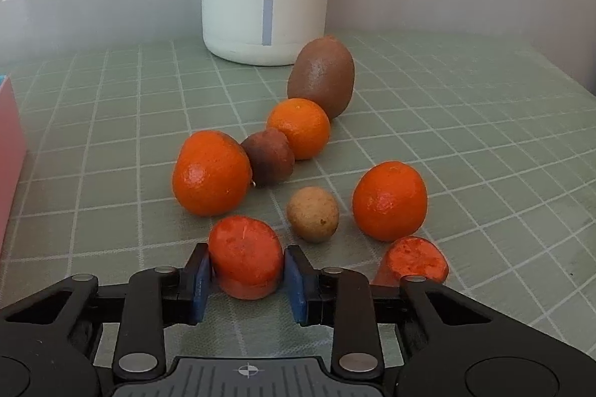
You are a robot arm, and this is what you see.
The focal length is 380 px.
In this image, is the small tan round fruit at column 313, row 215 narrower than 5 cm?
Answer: yes
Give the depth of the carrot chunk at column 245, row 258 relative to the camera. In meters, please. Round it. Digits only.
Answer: 0.13
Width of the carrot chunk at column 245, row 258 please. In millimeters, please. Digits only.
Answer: 27
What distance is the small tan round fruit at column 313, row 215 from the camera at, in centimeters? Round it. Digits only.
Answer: 17
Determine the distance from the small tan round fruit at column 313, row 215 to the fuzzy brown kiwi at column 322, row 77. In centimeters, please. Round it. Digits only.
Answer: 11
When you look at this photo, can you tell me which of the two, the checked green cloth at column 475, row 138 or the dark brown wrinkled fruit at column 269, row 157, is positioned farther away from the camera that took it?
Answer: checked green cloth
